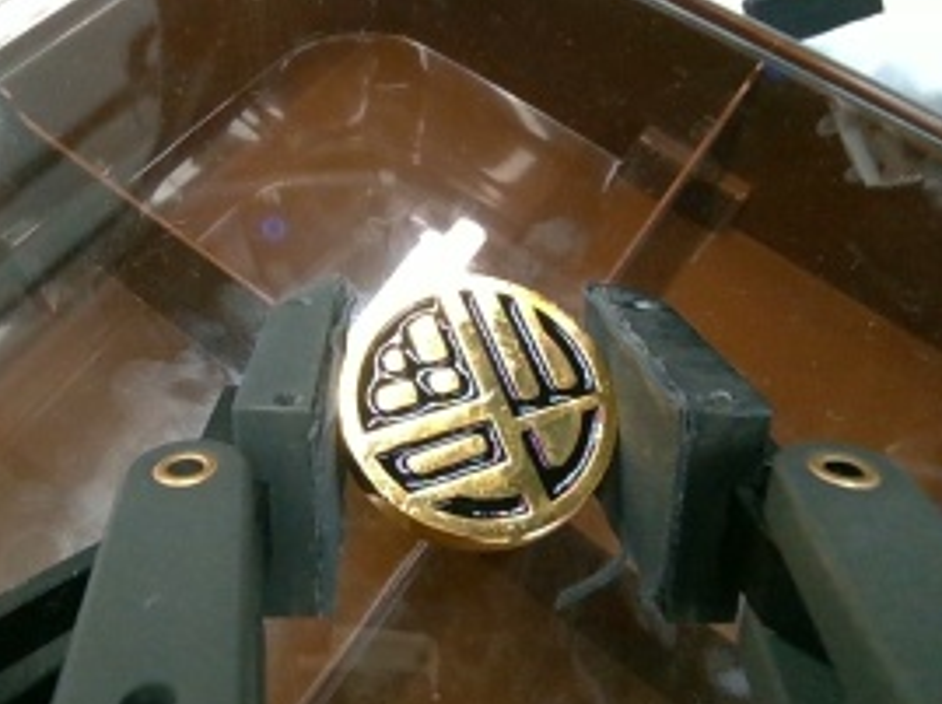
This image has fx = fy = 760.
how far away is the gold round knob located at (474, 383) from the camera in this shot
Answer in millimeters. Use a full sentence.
The camera is separated from the gold round knob located at (474, 383) by 92 mm.
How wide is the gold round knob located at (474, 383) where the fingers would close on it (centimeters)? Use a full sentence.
To grasp the gold round knob located at (474, 383), the gripper must open about 3.2 cm.
